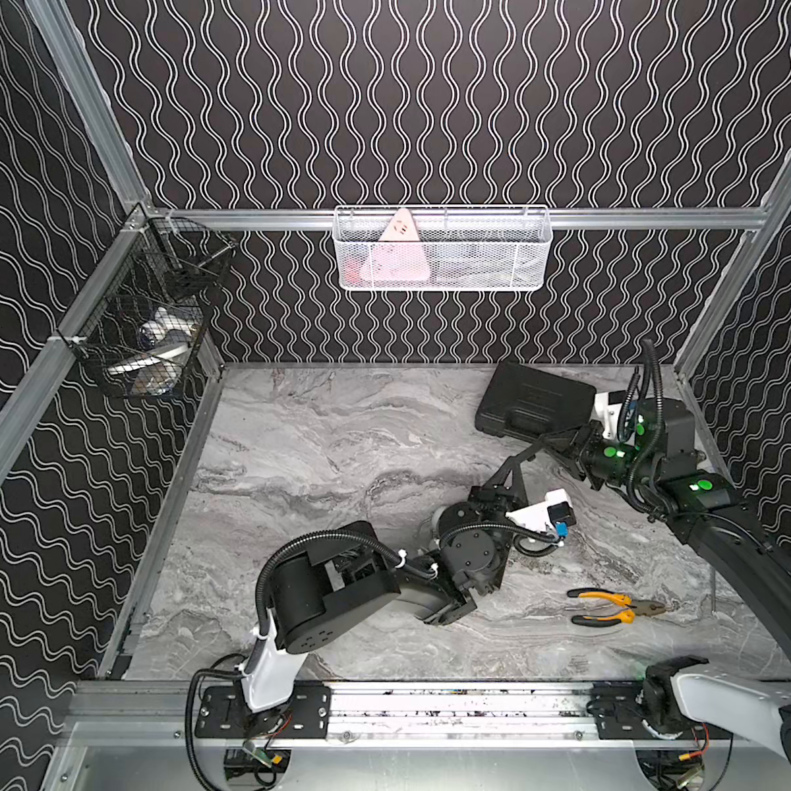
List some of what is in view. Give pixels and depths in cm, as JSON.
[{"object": "white twin-bell alarm clock", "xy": [472, 554], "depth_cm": 63.5}, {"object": "black plastic tool case", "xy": [519, 402], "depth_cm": 109.0}, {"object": "yellow-handled pliers", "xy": [631, 606], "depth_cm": 85.8}]
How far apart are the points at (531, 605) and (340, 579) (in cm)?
44.9
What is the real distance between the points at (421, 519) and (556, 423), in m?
0.353
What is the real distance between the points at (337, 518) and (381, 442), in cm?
20.1
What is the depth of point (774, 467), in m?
0.938
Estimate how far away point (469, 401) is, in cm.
116.8
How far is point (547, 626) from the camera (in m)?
0.850
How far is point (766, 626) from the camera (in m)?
0.484
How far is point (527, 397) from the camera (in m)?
1.089
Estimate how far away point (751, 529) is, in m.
0.520
